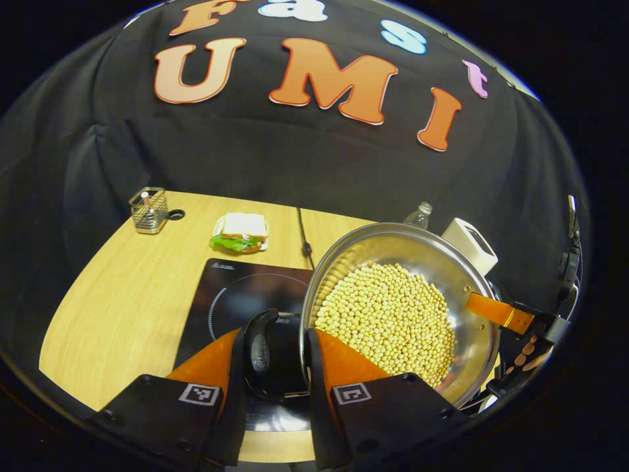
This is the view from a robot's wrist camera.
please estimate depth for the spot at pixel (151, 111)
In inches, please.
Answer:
16.0 inches
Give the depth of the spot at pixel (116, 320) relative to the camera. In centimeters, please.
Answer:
21.4 centimeters
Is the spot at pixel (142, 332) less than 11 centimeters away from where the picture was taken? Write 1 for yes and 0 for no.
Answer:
0
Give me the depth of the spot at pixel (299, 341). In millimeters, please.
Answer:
120 millimeters
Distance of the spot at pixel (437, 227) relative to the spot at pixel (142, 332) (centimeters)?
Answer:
102.4 centimeters
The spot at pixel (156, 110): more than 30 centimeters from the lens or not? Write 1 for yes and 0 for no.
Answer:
1
